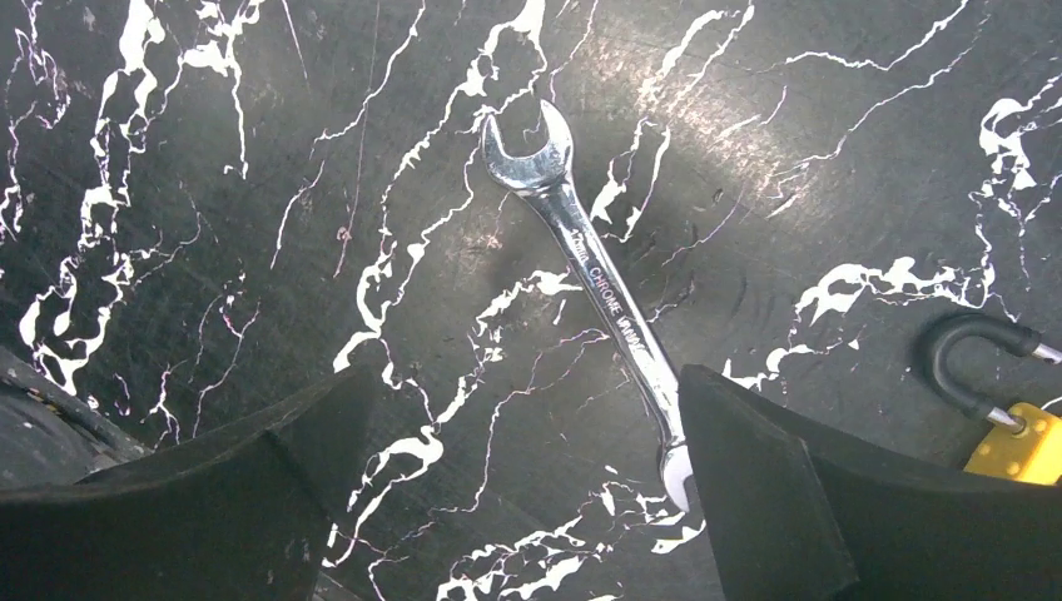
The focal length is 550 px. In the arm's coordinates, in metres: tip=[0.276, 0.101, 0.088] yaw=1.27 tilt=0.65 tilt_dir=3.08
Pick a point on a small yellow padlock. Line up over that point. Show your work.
Small yellow padlock: at (1017, 441)
Going straight down, the gripper lands at: (541, 305)
Error right in the image: about 0.172 m
Error up in the image: about -0.040 m
Image right, in the arm's axes = (cos(yaw), sin(yaw)) = (cos(1.27), sin(1.27)) = (0.296, 0.955)
Image up, in the arm's axes = (-sin(yaw), cos(yaw)) = (-0.955, 0.296)
Move = error right * image right + error up * image up = 0.172 * (0.296, 0.955) + (-0.040) * (-0.955, 0.296) = (0.089, 0.152) m
New position = tip + move = (0.276, 0.101) + (0.089, 0.152) = (0.365, 0.253) m
Distance to move = sqrt(0.089^2 + 0.152^2) = 0.176 m
Already lined up (within 0.02 m)? 0.176 >= 0.02, so no
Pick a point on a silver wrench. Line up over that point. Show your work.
Silver wrench: at (599, 286)
Going straight down, the gripper lands at: (541, 305)
Error right in the image: about 0.023 m
Error up in the image: about 0.009 m
Image right, in the arm's axes = (cos(yaw), sin(yaw)) = (cos(1.27), sin(1.27)) = (0.296, 0.955)
Image up, in the arm's axes = (-sin(yaw), cos(yaw)) = (-0.955, 0.296)
Move = error right * image right + error up * image up = 0.023 * (0.296, 0.955) + 0.009 * (-0.955, 0.296) = (-0.002, 0.025) m
New position = tip + move = (0.276, 0.101) + (-0.002, 0.025) = (0.274, 0.126) m
Distance to move = sqrt((-0.002)^2 + 0.025^2) = 0.025 m
Already lined up (within 0.02 m)? 0.025 >= 0.02, so no
